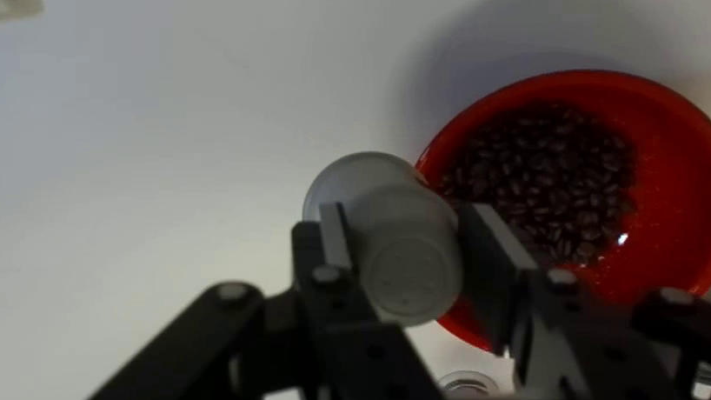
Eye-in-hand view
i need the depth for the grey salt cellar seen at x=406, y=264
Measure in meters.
0.163m
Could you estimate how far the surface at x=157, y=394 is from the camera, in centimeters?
9.2cm
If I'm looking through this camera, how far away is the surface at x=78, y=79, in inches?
13.9in
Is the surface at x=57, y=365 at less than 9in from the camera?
no
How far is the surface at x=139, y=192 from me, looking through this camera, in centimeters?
38.8cm
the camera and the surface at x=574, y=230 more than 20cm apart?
yes
